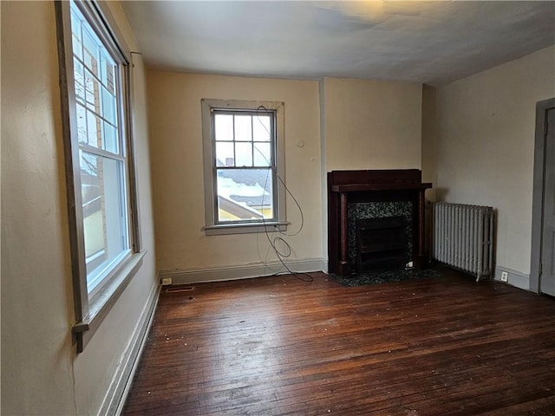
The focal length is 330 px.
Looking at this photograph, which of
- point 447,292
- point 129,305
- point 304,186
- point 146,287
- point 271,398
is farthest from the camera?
point 304,186

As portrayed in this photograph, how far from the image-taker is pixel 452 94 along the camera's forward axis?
4.36 m

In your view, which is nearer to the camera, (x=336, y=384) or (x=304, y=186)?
(x=336, y=384)

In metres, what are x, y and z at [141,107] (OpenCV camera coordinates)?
(-1.29, -0.96, 3.10)

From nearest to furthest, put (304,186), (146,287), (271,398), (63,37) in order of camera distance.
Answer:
1. (63,37)
2. (271,398)
3. (146,287)
4. (304,186)

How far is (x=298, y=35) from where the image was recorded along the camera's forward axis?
2803 mm

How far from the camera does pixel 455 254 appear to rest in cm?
412

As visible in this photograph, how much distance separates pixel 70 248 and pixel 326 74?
3.49 meters

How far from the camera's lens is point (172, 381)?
2014 mm

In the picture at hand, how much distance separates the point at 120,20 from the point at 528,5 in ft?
9.53

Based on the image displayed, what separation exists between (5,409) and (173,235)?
3146 mm

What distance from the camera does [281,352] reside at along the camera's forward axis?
2338 millimetres

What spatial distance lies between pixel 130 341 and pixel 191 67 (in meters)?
2.83

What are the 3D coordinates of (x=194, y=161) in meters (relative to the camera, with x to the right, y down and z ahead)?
(-0.99, -0.55, 3.88)

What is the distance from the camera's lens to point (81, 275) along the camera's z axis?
128 cm

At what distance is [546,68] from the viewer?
3.19 meters

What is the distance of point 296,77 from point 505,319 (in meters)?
3.33

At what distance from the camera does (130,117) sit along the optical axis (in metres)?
2.49

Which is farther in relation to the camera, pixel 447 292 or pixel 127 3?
pixel 447 292

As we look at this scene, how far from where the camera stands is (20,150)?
94 cm

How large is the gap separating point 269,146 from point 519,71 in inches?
111

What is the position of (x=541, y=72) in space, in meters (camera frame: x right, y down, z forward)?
(2.62, -1.35, 3.24)

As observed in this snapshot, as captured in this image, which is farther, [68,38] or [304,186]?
[304,186]
